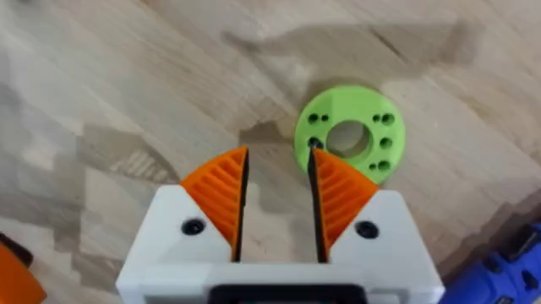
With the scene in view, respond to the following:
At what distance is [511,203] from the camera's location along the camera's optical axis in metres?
0.274

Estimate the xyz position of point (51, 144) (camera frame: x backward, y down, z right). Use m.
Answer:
(-0.297, -0.003, -0.215)

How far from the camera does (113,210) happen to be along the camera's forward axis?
0.311 metres

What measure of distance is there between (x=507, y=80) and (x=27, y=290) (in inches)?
13.55

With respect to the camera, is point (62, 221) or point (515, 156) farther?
point (62, 221)

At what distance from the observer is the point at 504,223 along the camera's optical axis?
0.914ft

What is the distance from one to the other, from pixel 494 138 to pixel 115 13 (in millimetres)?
339

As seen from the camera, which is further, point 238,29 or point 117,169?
point 117,169

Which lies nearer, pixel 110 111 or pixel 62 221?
pixel 110 111

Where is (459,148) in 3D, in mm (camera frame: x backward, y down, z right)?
(-265, 0, 159)

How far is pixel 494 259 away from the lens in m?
0.262

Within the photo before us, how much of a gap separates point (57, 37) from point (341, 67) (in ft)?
0.817

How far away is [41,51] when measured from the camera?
27.6 centimetres

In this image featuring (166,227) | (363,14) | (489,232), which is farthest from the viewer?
(489,232)

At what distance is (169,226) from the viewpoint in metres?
0.128

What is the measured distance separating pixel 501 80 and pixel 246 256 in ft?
0.897

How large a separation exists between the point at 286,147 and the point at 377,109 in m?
0.084

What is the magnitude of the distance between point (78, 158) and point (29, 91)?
74 mm

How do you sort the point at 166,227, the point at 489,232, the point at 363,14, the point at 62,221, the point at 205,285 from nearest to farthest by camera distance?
the point at 205,285
the point at 166,227
the point at 363,14
the point at 489,232
the point at 62,221

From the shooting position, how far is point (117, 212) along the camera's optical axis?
0.312m

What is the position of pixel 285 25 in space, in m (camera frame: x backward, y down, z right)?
(-0.253, -0.100, 0.009)

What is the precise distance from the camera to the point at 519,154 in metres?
0.263

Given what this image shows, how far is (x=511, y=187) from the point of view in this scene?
0.270 m
